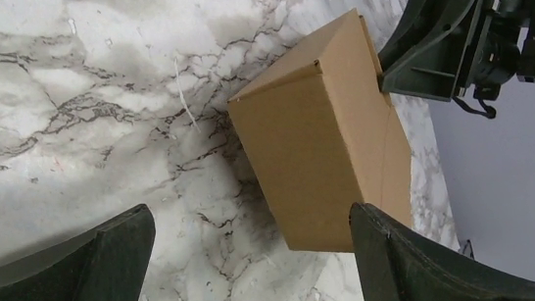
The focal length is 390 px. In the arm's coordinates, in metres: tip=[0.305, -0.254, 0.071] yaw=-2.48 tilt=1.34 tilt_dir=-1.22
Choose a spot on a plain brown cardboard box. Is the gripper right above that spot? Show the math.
Plain brown cardboard box: at (326, 146)
Spot straight below the gripper: (155, 226)
Offset right in the image ≈ 0.040 m
Offset up in the image ≈ 0.035 m
Image right, in the arm's axes = (cos(yaw), sin(yaw)) = (cos(-2.48), sin(-2.48)) = (-0.789, -0.614)
Image up, in the arm's axes = (-sin(yaw), cos(yaw)) = (0.614, -0.789)
Move = offset right × image right + offset up × image up = 0.040 × (-0.789, -0.614) + 0.035 × (0.614, -0.789) = (-0.010, -0.052) m
Target = tip + move = (0.305, -0.254) + (-0.010, -0.052) = (0.295, -0.306) m
Distance to move = √((-0.010)² + (-0.052)²) = 0.053 m
Lined up (within 0.02 m)? 0.053 ≥ 0.02, so no
